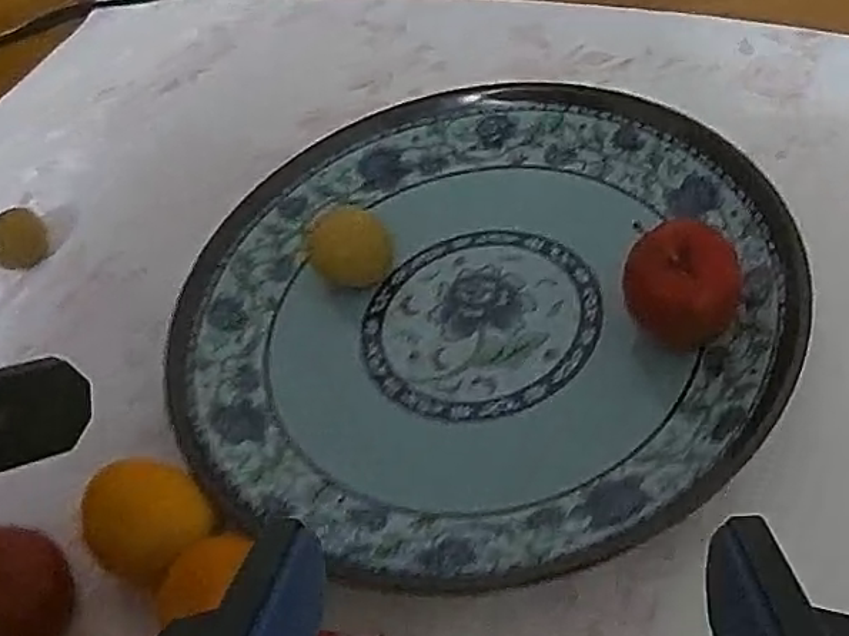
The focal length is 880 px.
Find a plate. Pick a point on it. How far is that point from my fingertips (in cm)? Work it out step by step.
Where the fingertips would meet: at (525, 555), depth ≈ 12.9 cm
Plate: at (465, 424), depth ≈ 22.2 cm
Ahead = object depth − fingertip depth = 22.2 − 12.9 = 9.3 cm
Right of the fingertips ≈ -1.4 cm
Down from the fingertips ≈ -0.8 cm
Total distance = √(ahead² + right² + down²) = √(9.3² + (-1.4)² + (-0.8)²) = 9.4 cm
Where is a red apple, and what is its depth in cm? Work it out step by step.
Location: (679, 283)
Edge pixels: (641, 239), (728, 326)
Apparent size = √((728 − 641)² + (326 − 239)²) = 123 px
Real size ≈ 3.0 cm
Distance from the camera = focal length × real size ÷ apparent size = 880 × 3.0 ÷ 123 = 21.5 cm
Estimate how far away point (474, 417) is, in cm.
22.3
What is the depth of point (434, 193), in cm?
27.9
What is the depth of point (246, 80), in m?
0.36
